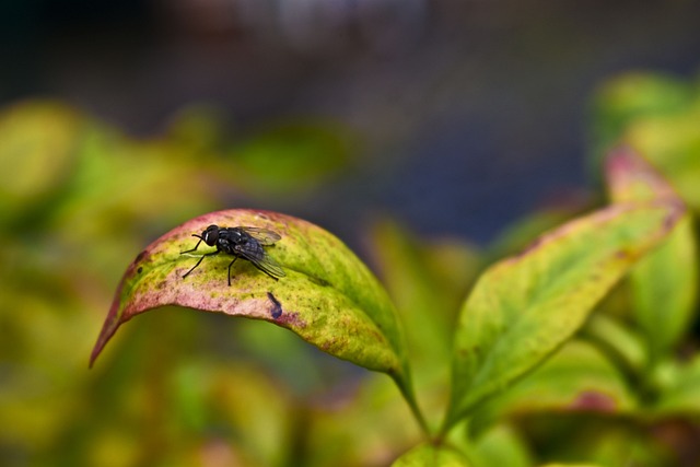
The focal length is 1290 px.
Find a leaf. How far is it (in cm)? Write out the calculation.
Pixel: (286, 303)
Edges: (132, 264), (395, 314)
Apparent size = sqrt((395 - 132)^2 + (314 - 264)^2) = 268 px
Actual size: about 2.1 cm
Distance = focal length * actual size / apparent size = 1290 * 2.1 / 268 = 10.1 cm
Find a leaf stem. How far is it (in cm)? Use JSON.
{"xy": [411, 401], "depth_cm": 11.1}
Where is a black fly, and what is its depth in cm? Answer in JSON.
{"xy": [241, 247], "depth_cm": 10.5}
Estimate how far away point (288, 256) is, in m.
0.103
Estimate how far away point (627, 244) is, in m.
0.117
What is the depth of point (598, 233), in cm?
11.9
